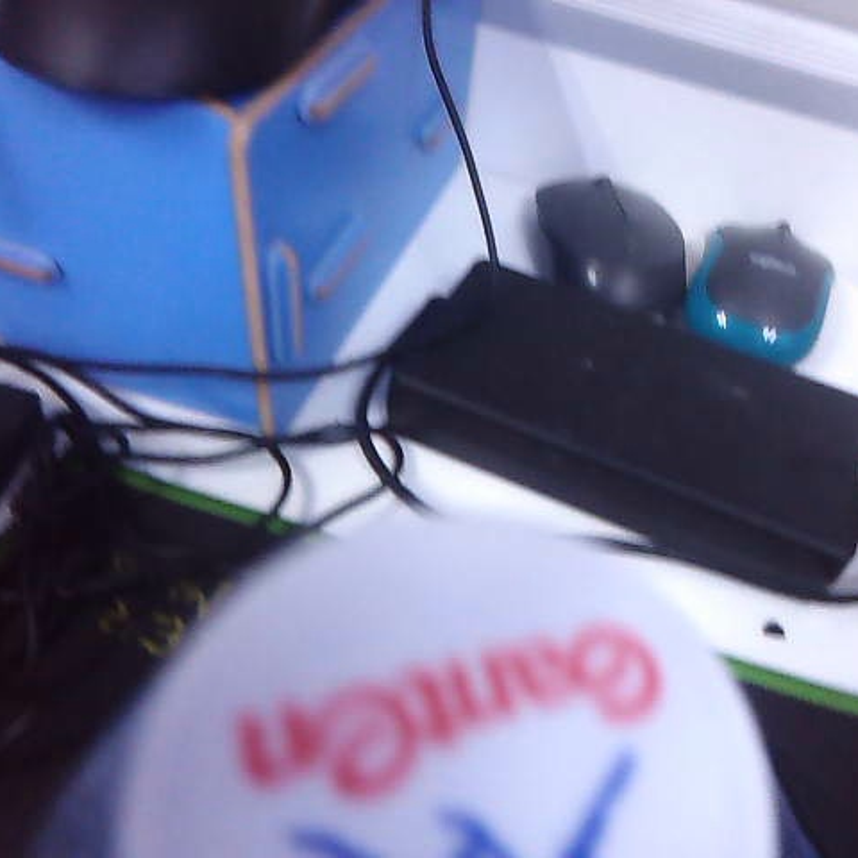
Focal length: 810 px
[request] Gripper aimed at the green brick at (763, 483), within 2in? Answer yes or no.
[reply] no green brick in this image
[request] hand lined up w/ the power brick at (635, 419) to within 1.5in? Answer yes or no.
[reply] no
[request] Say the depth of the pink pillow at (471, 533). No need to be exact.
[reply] no pink pillow in this image
